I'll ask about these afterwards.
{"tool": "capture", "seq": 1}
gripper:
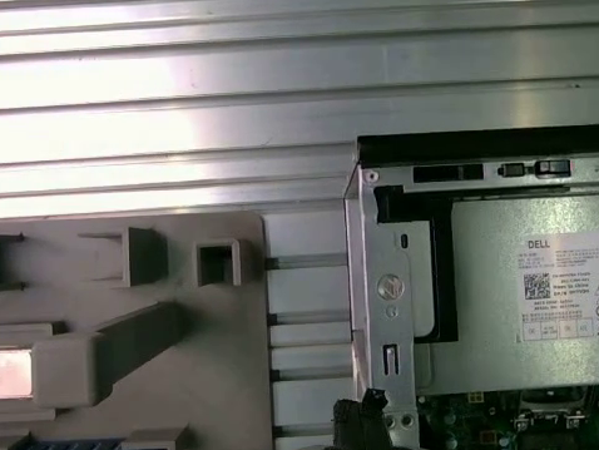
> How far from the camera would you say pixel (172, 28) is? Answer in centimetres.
36.9 centimeters
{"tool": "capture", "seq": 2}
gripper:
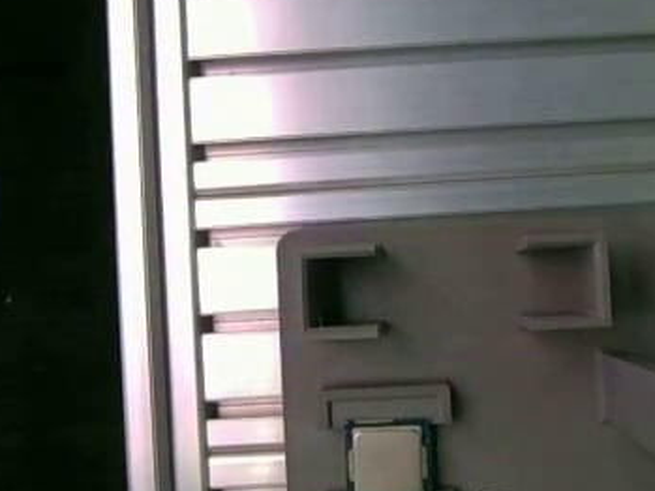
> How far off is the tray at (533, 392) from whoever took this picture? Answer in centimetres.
32.8 centimeters
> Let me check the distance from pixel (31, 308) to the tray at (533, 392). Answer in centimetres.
110.2 centimeters
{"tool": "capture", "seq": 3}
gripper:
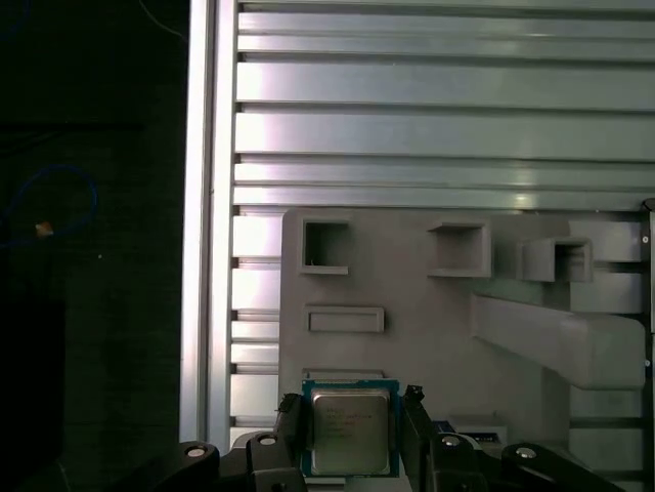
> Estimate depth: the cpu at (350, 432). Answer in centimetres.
15.1 centimeters
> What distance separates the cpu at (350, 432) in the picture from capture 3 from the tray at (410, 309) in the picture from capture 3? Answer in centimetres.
16.2 centimeters
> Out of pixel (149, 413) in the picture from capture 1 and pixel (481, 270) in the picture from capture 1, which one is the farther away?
pixel (149, 413) in the picture from capture 1
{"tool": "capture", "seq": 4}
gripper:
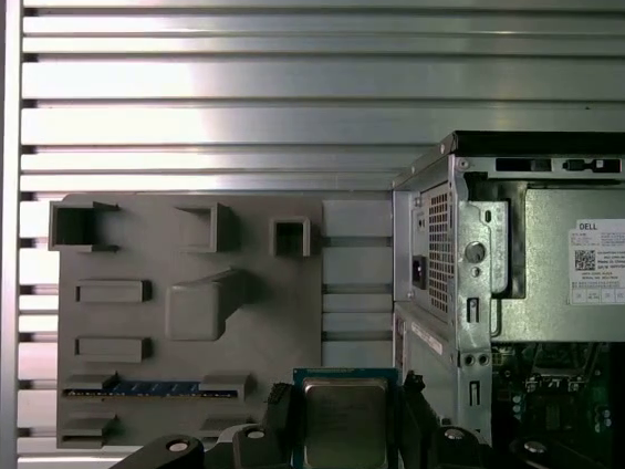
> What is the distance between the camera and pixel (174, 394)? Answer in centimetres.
34.2 centimeters
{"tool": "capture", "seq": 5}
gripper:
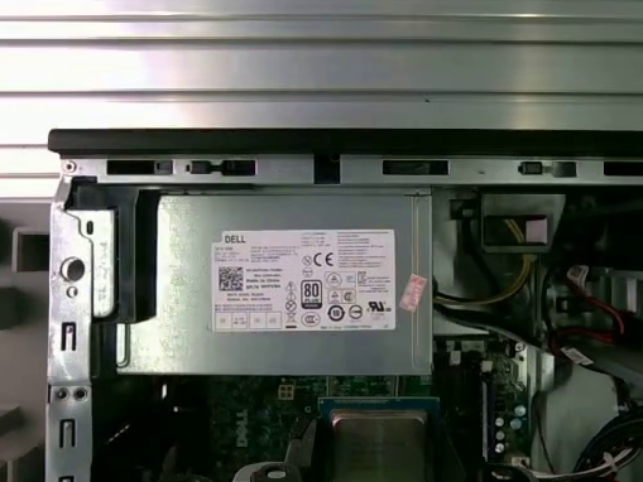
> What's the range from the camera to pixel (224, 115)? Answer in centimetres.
37.8 centimeters
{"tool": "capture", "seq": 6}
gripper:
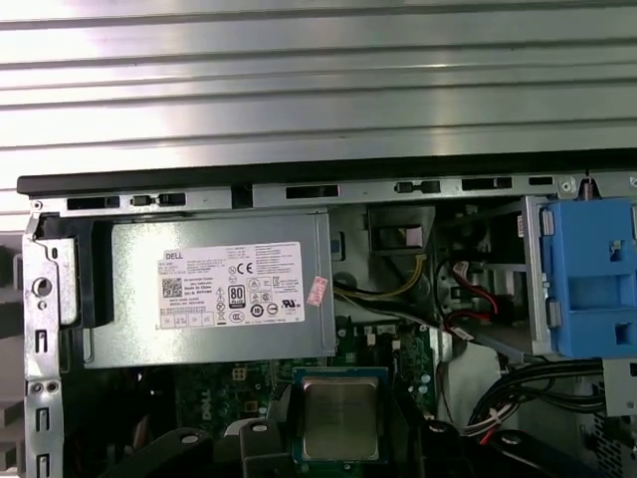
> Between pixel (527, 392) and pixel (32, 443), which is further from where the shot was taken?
pixel (527, 392)
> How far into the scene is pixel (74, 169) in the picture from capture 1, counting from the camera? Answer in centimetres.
37.0 centimeters
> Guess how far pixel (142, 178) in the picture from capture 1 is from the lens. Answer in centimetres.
36.7 centimeters
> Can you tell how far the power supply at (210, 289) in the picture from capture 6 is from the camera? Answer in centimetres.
20.9 centimeters
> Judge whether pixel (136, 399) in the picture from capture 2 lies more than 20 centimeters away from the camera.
yes
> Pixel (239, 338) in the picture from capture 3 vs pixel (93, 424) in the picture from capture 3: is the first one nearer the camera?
yes
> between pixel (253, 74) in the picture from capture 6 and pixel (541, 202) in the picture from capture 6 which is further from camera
pixel (253, 74) in the picture from capture 6
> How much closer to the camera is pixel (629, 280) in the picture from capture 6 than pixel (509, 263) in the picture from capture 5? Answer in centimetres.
15.5 centimeters
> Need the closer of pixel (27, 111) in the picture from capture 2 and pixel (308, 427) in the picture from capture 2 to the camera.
pixel (308, 427) in the picture from capture 2
